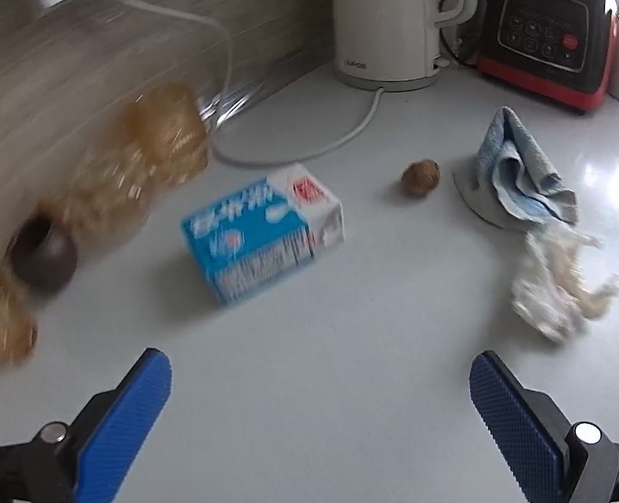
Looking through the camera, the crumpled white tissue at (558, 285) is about 0.215m away.
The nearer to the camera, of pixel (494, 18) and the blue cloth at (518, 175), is the blue cloth at (518, 175).
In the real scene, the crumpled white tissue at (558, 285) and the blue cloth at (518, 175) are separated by 0.105m, point to point.
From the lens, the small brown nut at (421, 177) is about 0.294m away.
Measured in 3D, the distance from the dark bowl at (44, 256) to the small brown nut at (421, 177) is 0.331m.
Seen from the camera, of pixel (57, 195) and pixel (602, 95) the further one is pixel (602, 95).
